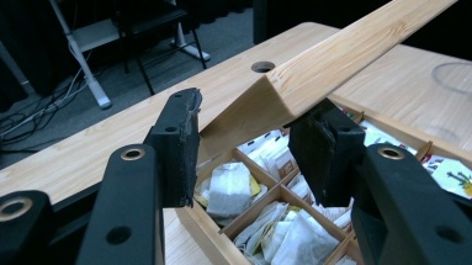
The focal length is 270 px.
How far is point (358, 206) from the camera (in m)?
0.077
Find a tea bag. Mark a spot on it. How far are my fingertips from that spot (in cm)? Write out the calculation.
Where the fingertips would meet: pixel (250, 122), depth ≈ 11.2 cm
Tea bag: pixel (229, 192), depth ≈ 25.2 cm
Ahead = object depth - fingertip depth = 25.2 - 11.2 = 14.0 cm
Right of the fingertips ≈ -0.7 cm
Down from the fingertips ≈ 6.9 cm
Total distance = sqrt(ahead^2 + right^2 + down^2) = sqrt(14.0^2 + (-0.7)^2 + 6.9^2) = 15.6 cm
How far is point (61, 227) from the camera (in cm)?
6.5
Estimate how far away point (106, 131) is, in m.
0.451
